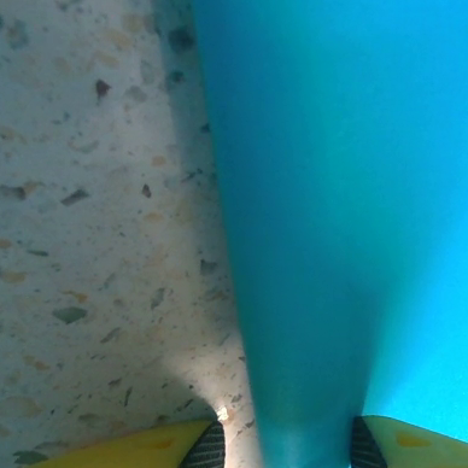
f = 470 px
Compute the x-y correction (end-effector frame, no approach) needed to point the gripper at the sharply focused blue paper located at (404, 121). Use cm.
2.0 cm to the right, 5.8 cm up
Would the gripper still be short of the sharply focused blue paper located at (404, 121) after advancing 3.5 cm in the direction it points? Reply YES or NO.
NO
